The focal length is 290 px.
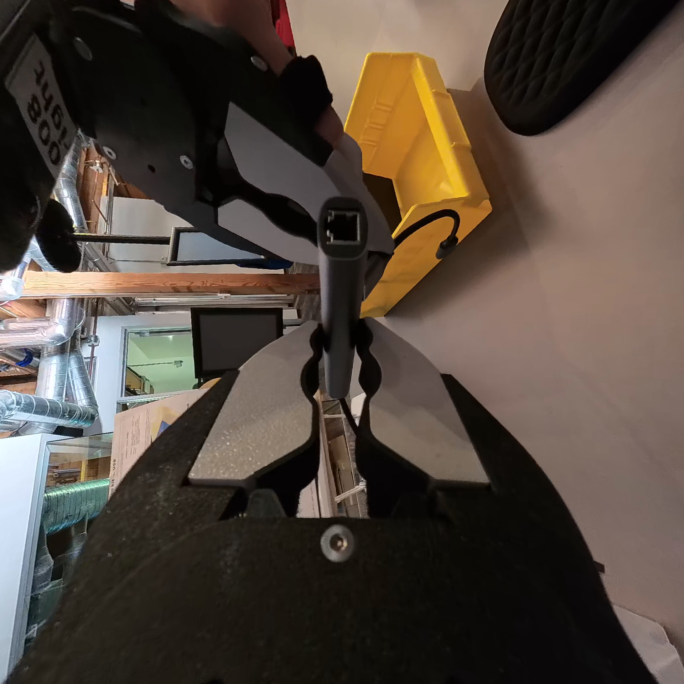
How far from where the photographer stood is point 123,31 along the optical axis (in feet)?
0.316

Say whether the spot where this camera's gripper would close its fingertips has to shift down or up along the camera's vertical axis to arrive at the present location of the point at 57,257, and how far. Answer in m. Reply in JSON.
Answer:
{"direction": "up", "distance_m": 0.469}

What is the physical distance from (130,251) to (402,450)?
6113 mm

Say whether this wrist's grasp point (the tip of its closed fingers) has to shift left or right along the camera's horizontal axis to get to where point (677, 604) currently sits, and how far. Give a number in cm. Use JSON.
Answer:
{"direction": "right", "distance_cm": 21.5}

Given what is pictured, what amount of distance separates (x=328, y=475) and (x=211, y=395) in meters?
0.432

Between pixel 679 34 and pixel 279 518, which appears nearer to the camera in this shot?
pixel 279 518

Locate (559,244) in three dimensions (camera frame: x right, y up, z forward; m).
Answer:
(0.180, 0.080, 0.237)

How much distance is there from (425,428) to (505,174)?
1.017ft

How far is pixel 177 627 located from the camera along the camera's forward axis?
4.0cm

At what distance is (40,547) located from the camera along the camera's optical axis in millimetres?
2510

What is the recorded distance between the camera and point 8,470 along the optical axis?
2.038m

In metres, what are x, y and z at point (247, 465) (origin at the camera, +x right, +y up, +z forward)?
(-0.022, -0.028, 0.065)

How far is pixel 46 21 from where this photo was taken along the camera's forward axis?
100 mm

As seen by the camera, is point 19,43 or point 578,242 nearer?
point 19,43

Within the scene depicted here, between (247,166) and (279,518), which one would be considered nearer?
(279,518)

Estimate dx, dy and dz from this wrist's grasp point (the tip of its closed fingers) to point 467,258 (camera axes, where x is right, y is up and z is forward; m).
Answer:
(0.146, 0.088, 0.189)

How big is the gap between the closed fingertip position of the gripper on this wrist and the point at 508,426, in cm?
24.5

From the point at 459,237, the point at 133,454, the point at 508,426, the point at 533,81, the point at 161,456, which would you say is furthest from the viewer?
the point at 133,454

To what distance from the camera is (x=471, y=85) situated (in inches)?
12.38

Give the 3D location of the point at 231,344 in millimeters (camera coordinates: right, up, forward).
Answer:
(-400, -10, 1035)

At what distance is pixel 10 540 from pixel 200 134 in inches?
124.25

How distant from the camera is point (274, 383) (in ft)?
0.292

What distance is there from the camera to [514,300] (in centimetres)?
27.8

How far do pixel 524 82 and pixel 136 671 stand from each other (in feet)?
1.220

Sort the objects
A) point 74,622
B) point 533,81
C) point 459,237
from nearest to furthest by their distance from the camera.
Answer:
point 74,622 → point 533,81 → point 459,237

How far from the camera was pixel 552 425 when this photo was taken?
0.251 metres

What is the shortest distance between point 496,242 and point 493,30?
20.6 centimetres
